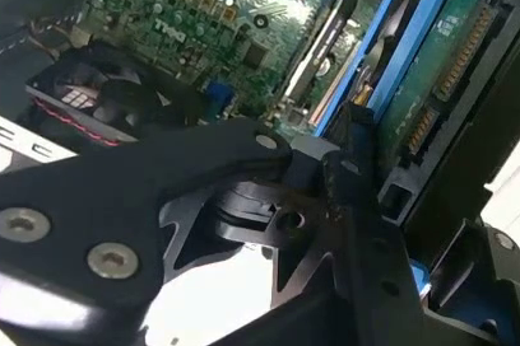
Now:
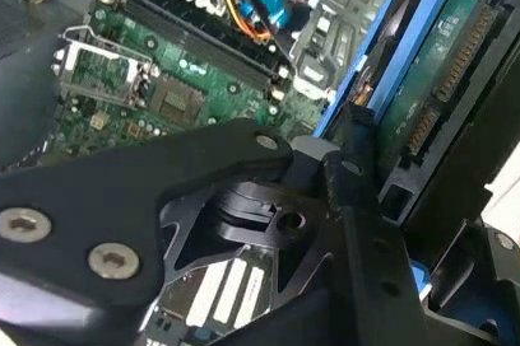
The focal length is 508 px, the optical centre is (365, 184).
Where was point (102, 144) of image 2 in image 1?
[146, 12]
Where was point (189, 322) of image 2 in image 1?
hidden
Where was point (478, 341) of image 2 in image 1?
on the gripper
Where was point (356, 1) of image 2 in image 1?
out of view
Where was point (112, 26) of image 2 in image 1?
out of view
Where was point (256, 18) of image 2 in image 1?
out of view
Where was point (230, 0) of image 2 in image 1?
out of view
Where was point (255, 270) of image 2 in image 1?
hidden
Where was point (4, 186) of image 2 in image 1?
on the gripper
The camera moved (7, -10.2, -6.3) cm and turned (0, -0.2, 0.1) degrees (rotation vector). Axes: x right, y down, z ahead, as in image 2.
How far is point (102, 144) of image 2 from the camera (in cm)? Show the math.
Same point in image 1: (146, 12)
Lens distortion: small
With the camera's turn undone = (146, 12) rotated by (0, 0.2, -0.1) degrees = (148, 13)
Disparity in y = 13 - 144 = -131 px
Pixels from centre = 13 - 184 = -171 px
Depth = (focal length × move down - pixels from centre × move ahead) / disparity = (508 × (-10.2) - (-171) × (-6.3)) / (-131) = (-5181.6 - 1077.3) / (-131) = -6258.9 / (-131) = 47.8 cm
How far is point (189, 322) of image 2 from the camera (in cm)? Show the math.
Same point in image 1: hidden, so can't triangulate
Depth ≈ 42.8 cm
